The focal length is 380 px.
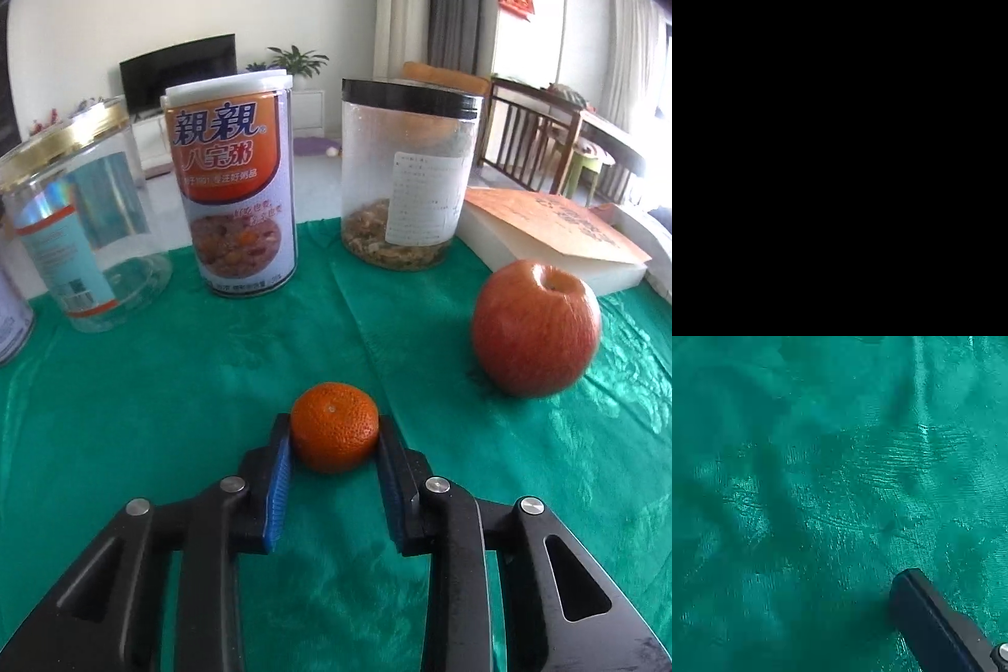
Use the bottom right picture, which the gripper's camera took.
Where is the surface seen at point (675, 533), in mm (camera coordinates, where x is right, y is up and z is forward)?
(-62, -12, 133)

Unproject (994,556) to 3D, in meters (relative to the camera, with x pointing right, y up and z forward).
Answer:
(0.057, -0.019, 0.129)

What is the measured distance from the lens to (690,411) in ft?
0.547

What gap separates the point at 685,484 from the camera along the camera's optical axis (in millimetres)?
145

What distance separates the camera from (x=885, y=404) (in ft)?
0.546

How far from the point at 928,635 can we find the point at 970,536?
4.9 centimetres

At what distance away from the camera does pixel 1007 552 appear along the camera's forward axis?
0.130 metres

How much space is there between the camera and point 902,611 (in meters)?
0.111

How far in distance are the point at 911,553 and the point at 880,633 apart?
0.098 feet

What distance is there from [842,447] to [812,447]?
0.040 ft

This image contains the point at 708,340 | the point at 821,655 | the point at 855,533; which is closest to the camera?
the point at 821,655

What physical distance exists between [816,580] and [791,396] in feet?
0.292

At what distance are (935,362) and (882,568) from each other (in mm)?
113

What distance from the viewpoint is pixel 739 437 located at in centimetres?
15.8

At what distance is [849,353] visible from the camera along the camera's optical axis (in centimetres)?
18.6

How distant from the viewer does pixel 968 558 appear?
129 mm

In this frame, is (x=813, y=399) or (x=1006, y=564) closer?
(x=1006, y=564)

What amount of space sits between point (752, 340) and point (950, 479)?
0.437 ft

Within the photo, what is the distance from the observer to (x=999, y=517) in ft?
0.449

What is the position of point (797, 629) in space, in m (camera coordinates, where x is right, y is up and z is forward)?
(-0.012, -0.040, 0.117)

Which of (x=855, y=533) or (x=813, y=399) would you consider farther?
(x=813, y=399)

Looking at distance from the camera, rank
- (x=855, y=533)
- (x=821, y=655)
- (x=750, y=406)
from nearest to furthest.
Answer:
1. (x=821, y=655)
2. (x=855, y=533)
3. (x=750, y=406)
